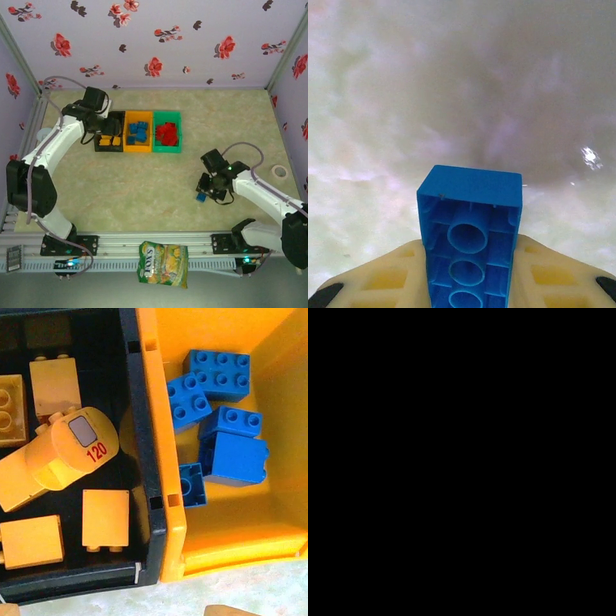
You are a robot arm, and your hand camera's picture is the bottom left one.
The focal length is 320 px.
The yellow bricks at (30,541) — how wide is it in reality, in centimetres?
4.0 cm
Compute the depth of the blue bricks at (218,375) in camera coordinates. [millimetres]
238 mm
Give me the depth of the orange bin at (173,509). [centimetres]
17.6 cm
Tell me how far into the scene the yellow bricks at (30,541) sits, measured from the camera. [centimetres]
21.2 cm
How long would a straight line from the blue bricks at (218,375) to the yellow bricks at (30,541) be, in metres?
0.183 m
